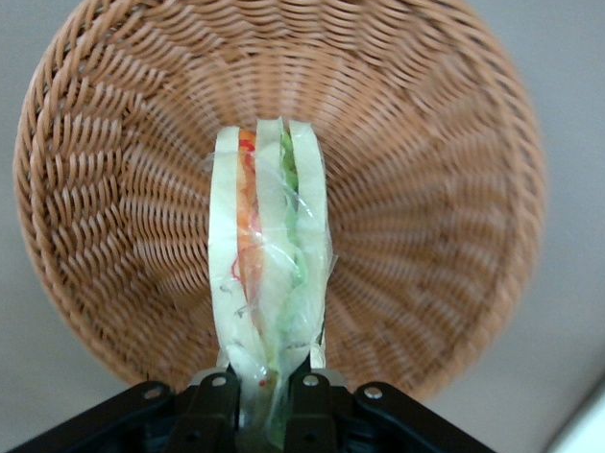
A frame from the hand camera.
1. Range to the basket at (436, 190)?
[1] 23.8 cm
[2] 99.5 cm
[3] 48.6 cm
[4] 203.4 cm
[1]
2. Where along the depth axis is the sandwich at (268, 285), counting from the camera?
[1] 8.3 cm
[2] 13.4 cm
[3] 21.6 cm
[2]
3. which is nearer, pixel (19, 345) or pixel (244, 44)
[1] pixel (244, 44)
[2] pixel (19, 345)
[1]
4. What is the depth value of pixel (305, 51)?
[1] 102.9 cm
[2] 21.9 cm
[3] 47.5 cm
[4] 223.0 cm
[2]
5. Measure how far the sandwich at (268, 285) and pixel (19, 345) are from each other.
[1] 5.7 cm
[2] 10.0 cm
[3] 30.4 cm
[4] 17.4 cm
[3]
6. Which of the two, pixel (9, 96) or pixel (494, 107), is further from the camera?
[1] pixel (9, 96)
[2] pixel (494, 107)
[1]
